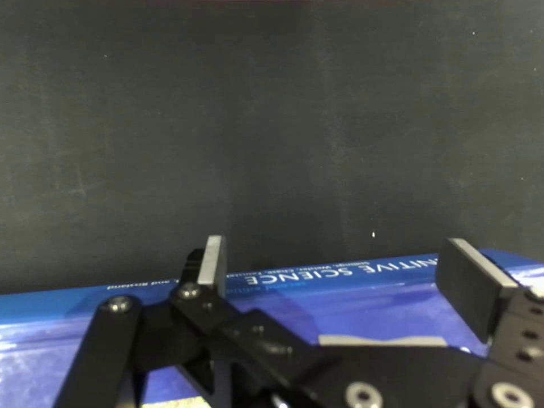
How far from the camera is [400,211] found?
212 millimetres

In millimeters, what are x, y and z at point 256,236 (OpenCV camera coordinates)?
(-7, 15, 196)

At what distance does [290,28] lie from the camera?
0.649ft

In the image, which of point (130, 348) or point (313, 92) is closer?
point (130, 348)

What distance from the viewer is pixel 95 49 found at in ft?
0.585

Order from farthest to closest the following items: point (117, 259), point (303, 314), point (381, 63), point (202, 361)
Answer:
point (381, 63), point (117, 259), point (303, 314), point (202, 361)

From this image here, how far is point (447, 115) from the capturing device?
8.56 inches

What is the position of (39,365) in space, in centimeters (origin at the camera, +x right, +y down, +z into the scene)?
(-7.9, 5.5, 13.8)

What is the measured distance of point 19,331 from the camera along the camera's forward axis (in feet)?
0.447

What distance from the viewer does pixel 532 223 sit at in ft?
0.751

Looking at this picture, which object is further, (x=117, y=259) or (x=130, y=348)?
(x=117, y=259)

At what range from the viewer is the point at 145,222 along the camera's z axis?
0.185 meters

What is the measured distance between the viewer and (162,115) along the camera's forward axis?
186mm

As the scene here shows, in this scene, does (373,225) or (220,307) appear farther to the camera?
(373,225)

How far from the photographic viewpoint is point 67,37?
0.176 m

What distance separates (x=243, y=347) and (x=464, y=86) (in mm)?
194

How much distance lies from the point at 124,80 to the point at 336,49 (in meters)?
0.101

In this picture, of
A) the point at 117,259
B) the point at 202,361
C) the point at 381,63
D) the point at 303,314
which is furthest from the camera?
the point at 381,63

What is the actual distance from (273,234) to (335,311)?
53mm

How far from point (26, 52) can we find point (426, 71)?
0.188 metres

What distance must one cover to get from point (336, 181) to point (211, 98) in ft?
0.238

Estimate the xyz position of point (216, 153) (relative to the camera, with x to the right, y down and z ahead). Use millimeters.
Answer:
(-26, -23, 191)

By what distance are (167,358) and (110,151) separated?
0.346 ft
